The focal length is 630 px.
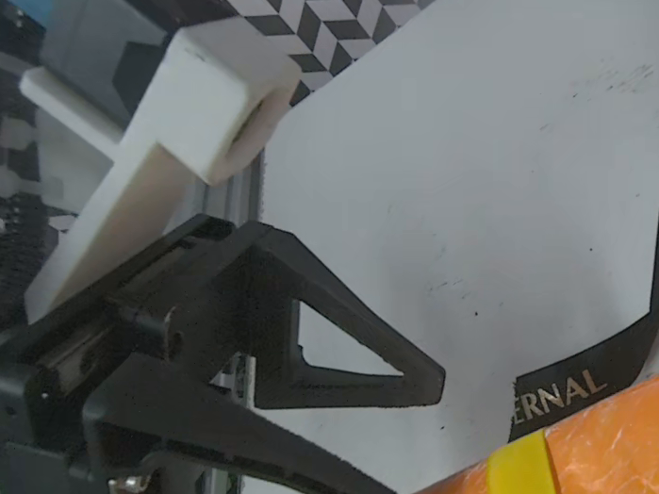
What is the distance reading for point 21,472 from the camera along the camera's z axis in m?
0.179

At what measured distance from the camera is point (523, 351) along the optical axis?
0.277 metres

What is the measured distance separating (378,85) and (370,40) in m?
0.060

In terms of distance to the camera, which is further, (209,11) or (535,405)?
(535,405)

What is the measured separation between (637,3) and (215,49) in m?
0.297

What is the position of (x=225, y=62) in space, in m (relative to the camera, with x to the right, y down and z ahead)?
(-0.021, -0.038, 0.155)

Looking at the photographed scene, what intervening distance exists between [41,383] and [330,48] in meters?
0.427

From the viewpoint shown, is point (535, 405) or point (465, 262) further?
point (465, 262)

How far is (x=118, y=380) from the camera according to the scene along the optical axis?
16.8 centimetres

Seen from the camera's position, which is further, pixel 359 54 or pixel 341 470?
pixel 359 54

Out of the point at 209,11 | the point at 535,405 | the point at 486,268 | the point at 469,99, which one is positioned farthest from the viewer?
the point at 469,99

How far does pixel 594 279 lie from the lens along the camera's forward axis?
27.0 cm

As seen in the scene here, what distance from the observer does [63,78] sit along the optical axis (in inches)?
6.60

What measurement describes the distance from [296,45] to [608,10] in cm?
26.5

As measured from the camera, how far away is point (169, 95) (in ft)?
0.523

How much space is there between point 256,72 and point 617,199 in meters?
0.199

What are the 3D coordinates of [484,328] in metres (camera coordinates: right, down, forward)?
(0.077, 0.038, 0.299)

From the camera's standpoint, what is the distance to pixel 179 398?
17.1 cm

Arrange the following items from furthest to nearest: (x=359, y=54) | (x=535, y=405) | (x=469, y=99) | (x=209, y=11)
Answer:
(x=359, y=54) → (x=469, y=99) → (x=535, y=405) → (x=209, y=11)

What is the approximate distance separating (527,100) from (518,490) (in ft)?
0.860

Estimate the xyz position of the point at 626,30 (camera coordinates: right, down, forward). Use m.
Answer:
(0.171, -0.116, 0.345)

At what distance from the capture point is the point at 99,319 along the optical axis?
0.186 m

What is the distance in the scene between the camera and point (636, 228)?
27.0 centimetres
